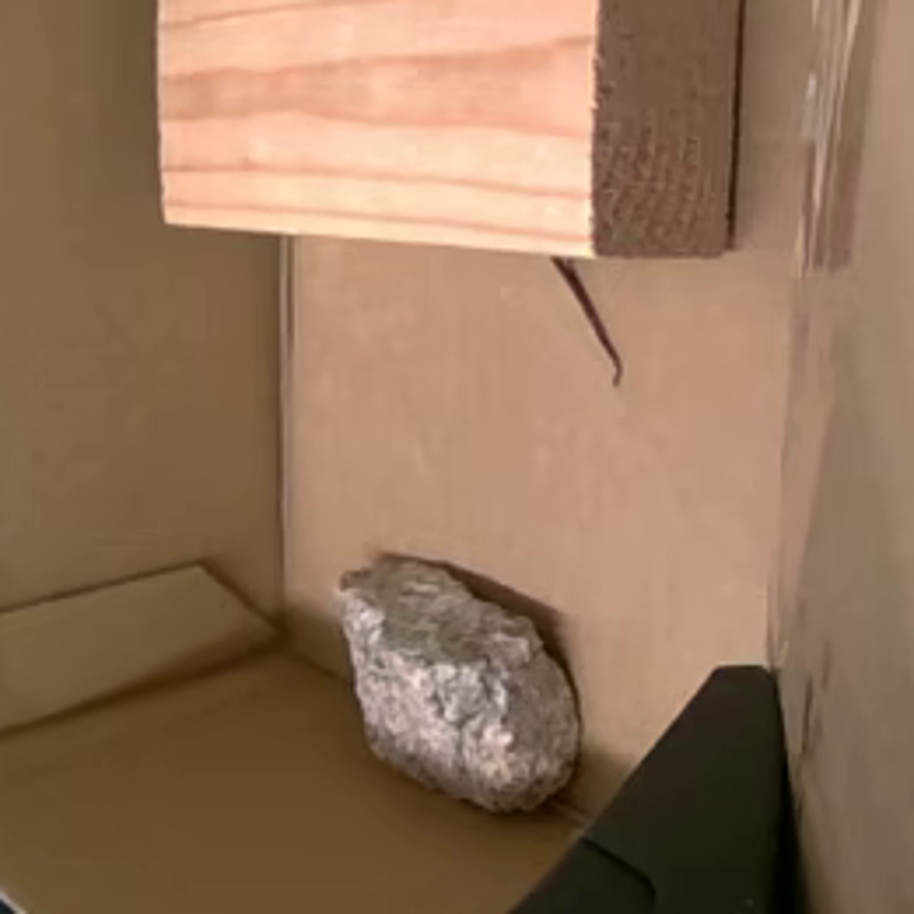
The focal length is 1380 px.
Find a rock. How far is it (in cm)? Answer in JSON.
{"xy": [467, 698], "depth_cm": 28.1}
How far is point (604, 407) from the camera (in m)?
0.268
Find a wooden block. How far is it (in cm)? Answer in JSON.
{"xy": [474, 54], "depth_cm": 21.6}
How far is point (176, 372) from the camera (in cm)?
31.5
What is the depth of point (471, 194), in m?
0.223
